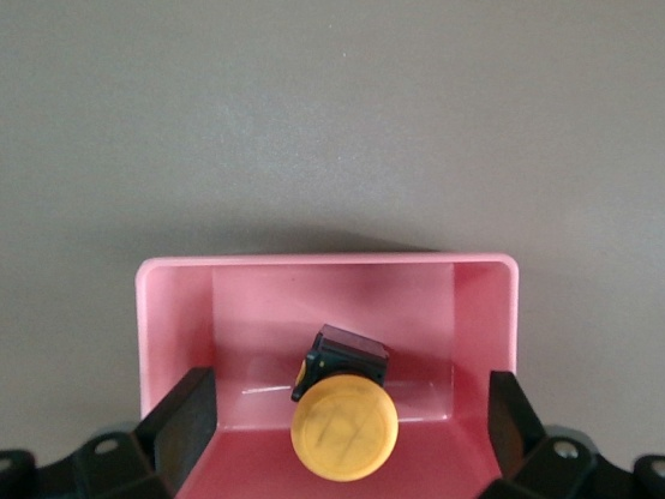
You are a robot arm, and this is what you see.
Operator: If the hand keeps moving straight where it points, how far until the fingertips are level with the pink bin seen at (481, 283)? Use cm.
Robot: 5.3 centimeters along the approach axis.
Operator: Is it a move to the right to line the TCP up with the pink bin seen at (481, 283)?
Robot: yes
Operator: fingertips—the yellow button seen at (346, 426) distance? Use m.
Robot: My estimate: 0.018 meters.
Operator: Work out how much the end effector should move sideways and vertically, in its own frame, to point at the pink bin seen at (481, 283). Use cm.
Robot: You'd move 5.5 centimeters to the right and 2.1 centimeters up.
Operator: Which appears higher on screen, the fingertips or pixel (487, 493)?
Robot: In the shot, the fingertips appear higher than pixel (487, 493).
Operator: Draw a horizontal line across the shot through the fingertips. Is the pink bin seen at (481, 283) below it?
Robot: No.
